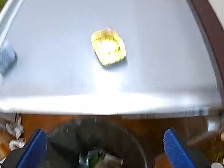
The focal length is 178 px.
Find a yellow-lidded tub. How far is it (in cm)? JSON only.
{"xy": [109, 46], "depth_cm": 22.8}
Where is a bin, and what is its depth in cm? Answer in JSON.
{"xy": [63, 137], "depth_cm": 45.4}
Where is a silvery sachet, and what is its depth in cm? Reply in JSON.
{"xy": [5, 57], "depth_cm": 23.7}
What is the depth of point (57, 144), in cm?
45.1
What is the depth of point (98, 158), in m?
0.558
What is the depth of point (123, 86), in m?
0.216
